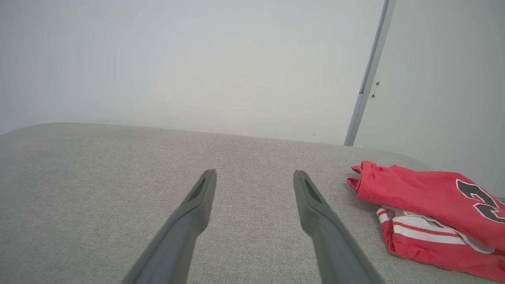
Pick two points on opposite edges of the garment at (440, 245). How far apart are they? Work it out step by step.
True size ≈ 4.3 cm
Endpoints: (436, 265), (446, 226)
Size in pixels = √((446 - 436)² + (265 - 226)²) = 40 px
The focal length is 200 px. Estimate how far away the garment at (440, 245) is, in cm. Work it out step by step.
Distance = focal length · true size / size in pixels = 200 · 4.3 / 40 = 21.5 cm
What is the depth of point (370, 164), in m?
0.31
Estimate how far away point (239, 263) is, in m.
0.20
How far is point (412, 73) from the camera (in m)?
0.59
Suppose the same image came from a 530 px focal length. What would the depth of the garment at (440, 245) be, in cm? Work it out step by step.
Distance = focal length · true size / size in pixels = 530 · 4.3 / 40 = 57.0 cm
